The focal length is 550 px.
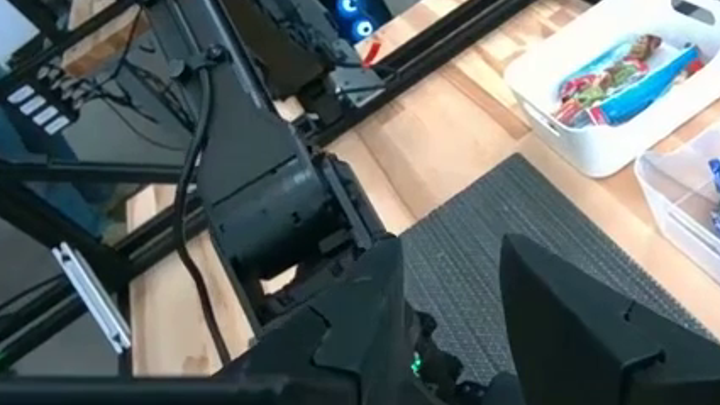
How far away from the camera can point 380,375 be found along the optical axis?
0.07m

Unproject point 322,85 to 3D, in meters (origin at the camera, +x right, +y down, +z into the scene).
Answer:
(-0.048, -0.156, 0.732)

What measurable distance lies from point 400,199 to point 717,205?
0.32 meters

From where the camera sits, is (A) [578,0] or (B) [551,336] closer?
(B) [551,336]

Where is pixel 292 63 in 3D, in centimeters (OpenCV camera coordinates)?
(-8.0, -16.6, 65.8)

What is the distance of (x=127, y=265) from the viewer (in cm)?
78.0

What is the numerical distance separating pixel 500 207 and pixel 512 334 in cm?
47.8

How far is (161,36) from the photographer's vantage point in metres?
0.34

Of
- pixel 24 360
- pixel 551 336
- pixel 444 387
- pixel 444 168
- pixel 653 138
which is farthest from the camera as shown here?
pixel 24 360

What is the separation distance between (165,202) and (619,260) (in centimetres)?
65.5

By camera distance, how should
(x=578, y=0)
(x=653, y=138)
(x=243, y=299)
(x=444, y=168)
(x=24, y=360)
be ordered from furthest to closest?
(x=24, y=360)
(x=578, y=0)
(x=444, y=168)
(x=653, y=138)
(x=243, y=299)

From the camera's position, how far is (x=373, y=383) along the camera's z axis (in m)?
0.07

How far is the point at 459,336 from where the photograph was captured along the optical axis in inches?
19.51

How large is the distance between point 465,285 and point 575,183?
0.15m

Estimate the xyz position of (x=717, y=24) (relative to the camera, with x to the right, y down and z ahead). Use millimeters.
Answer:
(344, -171, 489)

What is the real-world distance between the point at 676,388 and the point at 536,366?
0.118 ft

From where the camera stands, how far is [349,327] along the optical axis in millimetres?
69

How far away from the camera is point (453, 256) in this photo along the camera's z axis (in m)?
0.55

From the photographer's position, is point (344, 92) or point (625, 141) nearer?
point (625, 141)

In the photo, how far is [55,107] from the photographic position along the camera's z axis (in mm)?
1701

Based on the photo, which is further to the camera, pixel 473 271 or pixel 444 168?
pixel 444 168

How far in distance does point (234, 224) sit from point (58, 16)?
193.2cm

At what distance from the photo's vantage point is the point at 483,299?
50.6 centimetres
